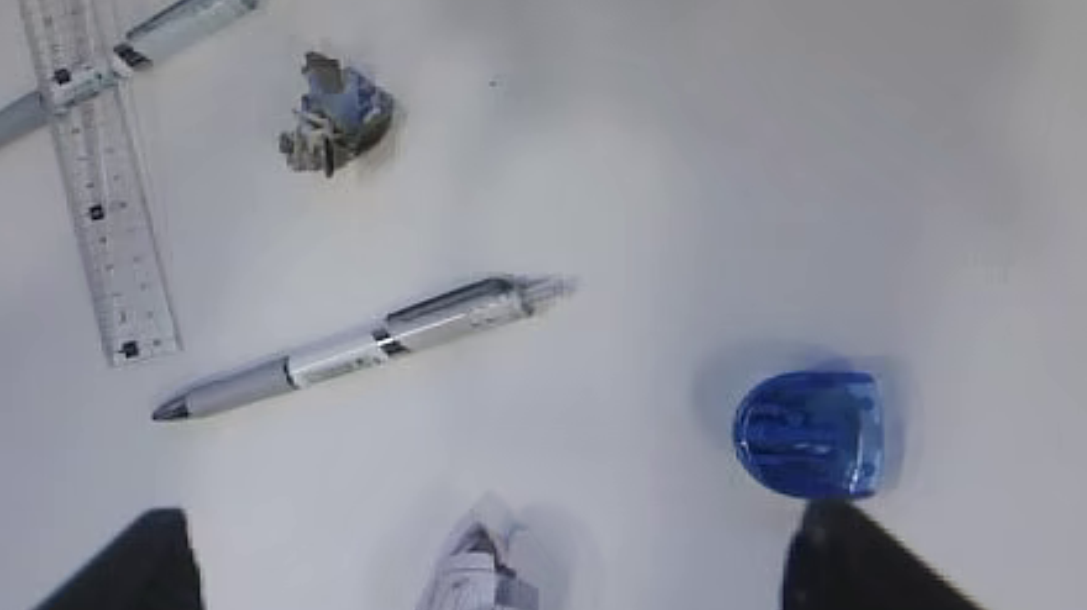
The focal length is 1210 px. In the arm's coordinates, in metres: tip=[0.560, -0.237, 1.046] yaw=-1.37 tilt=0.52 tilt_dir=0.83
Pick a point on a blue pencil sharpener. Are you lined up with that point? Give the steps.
Blue pencil sharpener: pixel (816, 430)
Going straight down, the gripper lands at: (737, 352)
Error right in the image ≈ 0.023 m
Error up in the image ≈ -0.020 m
Image right, in the arm's axes = (cos(yaw), sin(yaw)) = (cos(-1.37), sin(-1.37)) = (0.199, -0.980)
Image up, in the arm's axes = (-sin(yaw), cos(yaw)) = (0.980, 0.199)
Move = error right * image right + error up * image up = 0.023 * (0.199, -0.980) + (-0.020) * (0.980, 0.199) = (-0.015, -0.027) m
Goal = tip + move = (0.560, -0.237) + (-0.015, -0.027) = (0.545, -0.264) m
Length of the move = sqrt((-0.015)^2 + (-0.027)^2) = 0.031 m
Lined up (within 0.02 m)? 0.031 >= 0.02, so no
